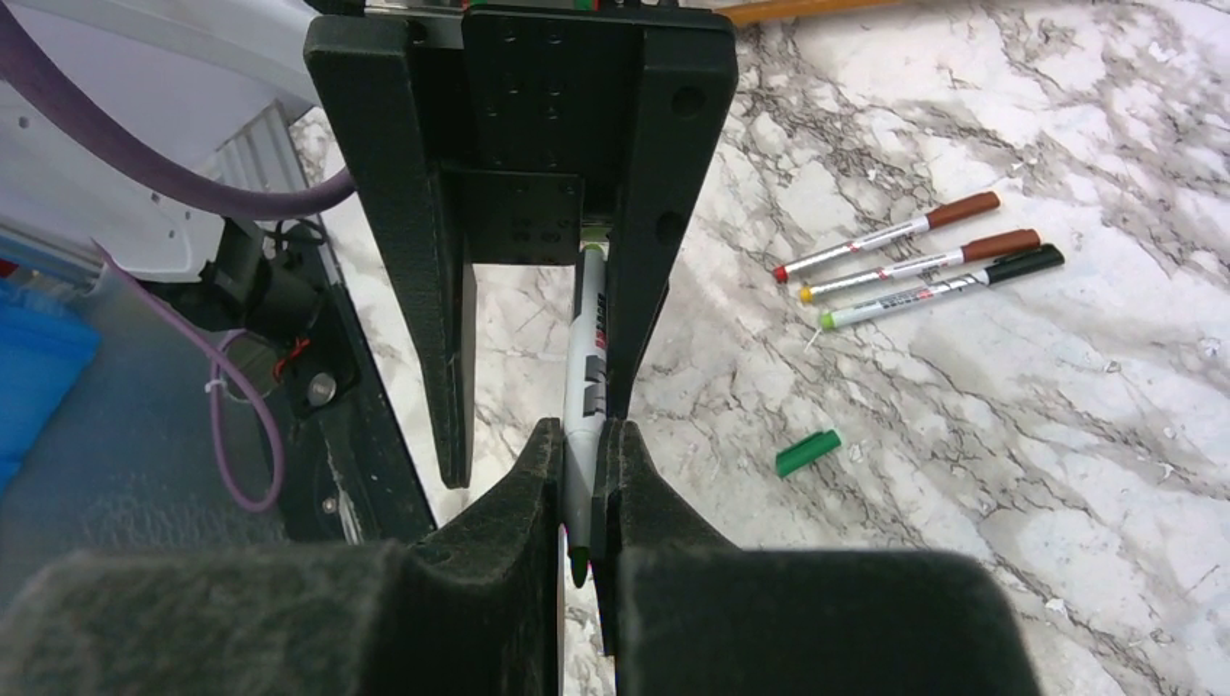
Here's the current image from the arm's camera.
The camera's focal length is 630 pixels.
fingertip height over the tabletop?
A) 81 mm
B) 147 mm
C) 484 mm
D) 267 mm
D
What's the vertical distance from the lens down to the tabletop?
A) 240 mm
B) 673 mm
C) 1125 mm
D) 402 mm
D
